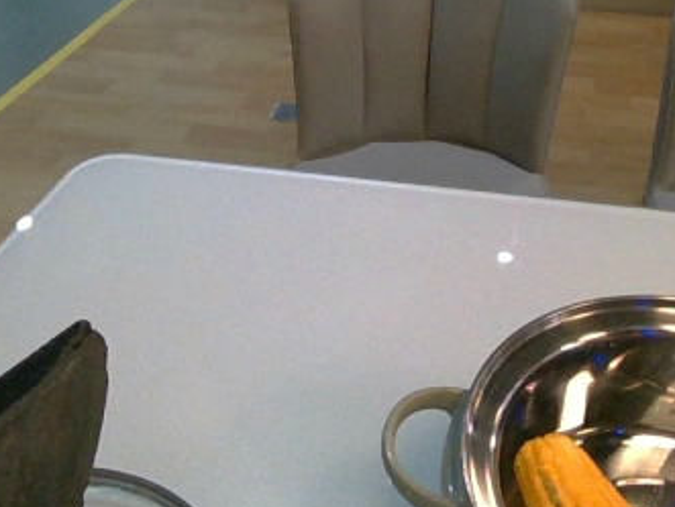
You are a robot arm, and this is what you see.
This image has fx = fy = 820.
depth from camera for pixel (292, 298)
0.697 m
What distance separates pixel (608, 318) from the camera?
0.441 m
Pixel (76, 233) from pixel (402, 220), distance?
0.311 m
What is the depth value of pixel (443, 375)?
0.618 m
